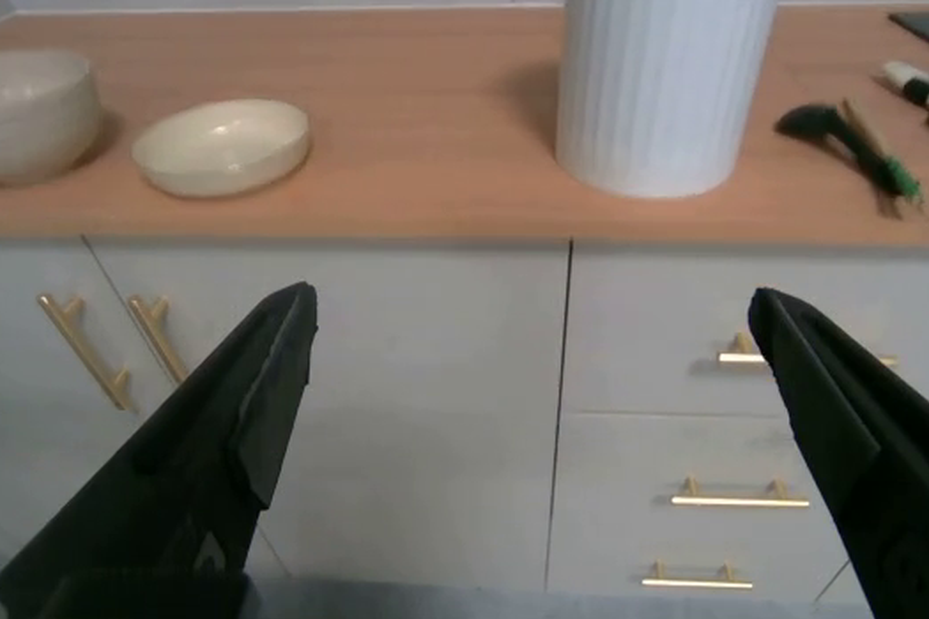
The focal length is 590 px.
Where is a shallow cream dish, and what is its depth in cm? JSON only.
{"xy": [222, 145], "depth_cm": 49.2}
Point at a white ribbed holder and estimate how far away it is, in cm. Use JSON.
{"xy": [664, 89], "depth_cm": 38.9}
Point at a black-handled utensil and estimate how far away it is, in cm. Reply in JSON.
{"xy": [848, 145], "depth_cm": 45.6}
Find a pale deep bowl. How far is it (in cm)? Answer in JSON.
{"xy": [11, 115], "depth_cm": 43.5}
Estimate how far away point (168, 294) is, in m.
0.515
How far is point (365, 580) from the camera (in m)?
0.979
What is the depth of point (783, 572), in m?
0.874
